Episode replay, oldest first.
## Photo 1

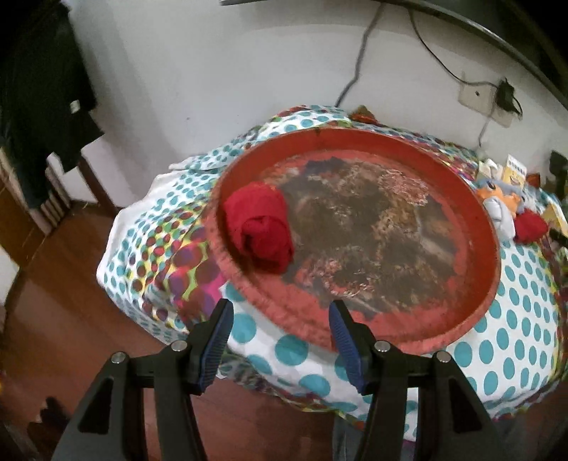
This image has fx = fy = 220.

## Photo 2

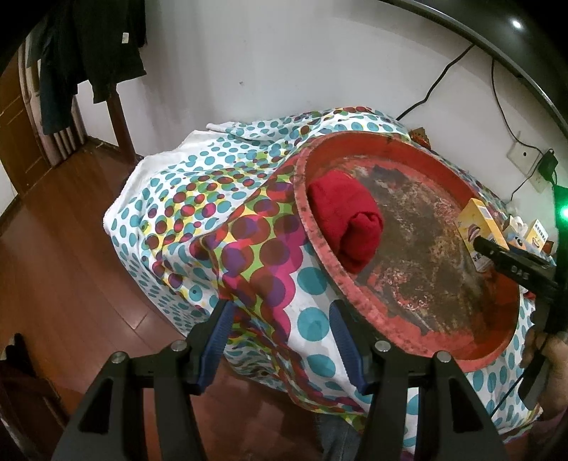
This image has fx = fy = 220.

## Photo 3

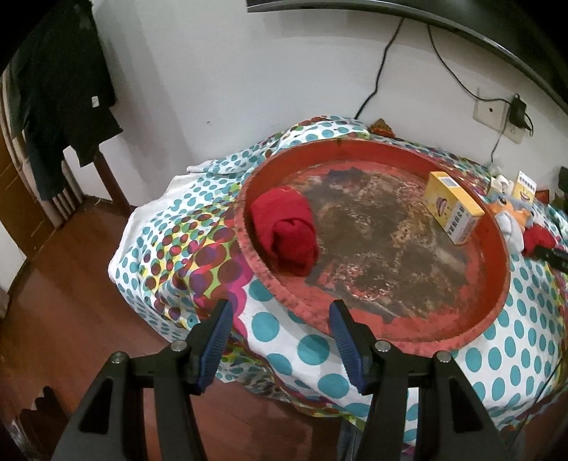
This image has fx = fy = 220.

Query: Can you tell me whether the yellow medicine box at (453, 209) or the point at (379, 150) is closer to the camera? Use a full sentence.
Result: Between the point at (379, 150) and the yellow medicine box at (453, 209), the nearer to the camera turns out to be the yellow medicine box at (453, 209).
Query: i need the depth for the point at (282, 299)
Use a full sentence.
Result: In camera coordinates, the point at (282, 299) has a depth of 141 mm.
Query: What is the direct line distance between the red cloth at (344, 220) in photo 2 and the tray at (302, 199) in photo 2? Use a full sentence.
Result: A straight line from the red cloth at (344, 220) in photo 2 to the tray at (302, 199) in photo 2 would be 41 mm long.
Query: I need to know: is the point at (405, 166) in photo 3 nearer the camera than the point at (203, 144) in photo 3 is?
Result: yep
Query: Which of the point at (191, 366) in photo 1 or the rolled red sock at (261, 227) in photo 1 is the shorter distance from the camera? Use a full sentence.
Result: Of the rolled red sock at (261, 227) in photo 1 and the point at (191, 366) in photo 1, the one nearer the lens is the point at (191, 366) in photo 1.
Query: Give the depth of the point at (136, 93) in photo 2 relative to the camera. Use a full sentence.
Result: The point at (136, 93) in photo 2 sits 696 mm from the camera.
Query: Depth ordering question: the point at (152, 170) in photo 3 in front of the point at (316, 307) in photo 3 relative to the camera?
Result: nope
